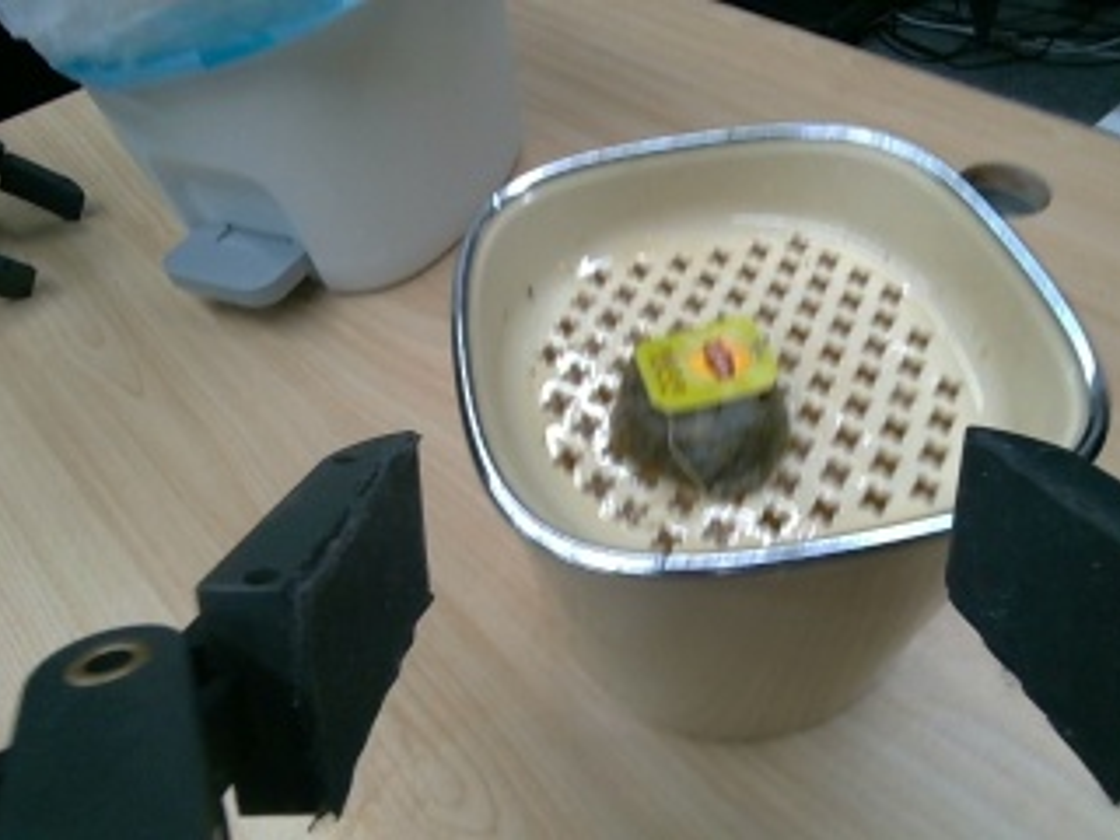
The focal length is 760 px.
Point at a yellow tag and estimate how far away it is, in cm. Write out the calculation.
Position in the image: (708, 365)
Opposite edges: (645, 382), (767, 349)
Span in the image = √((767 - 645)² + (382 - 349)²) = 126 px
Physical span ≈ 3.1 cm
Depth = focal length · physical span / span in the image = 760 · 3.1 / 126 = 18.7 cm
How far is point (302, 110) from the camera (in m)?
0.303
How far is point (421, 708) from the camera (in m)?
0.256
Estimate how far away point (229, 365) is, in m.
0.360
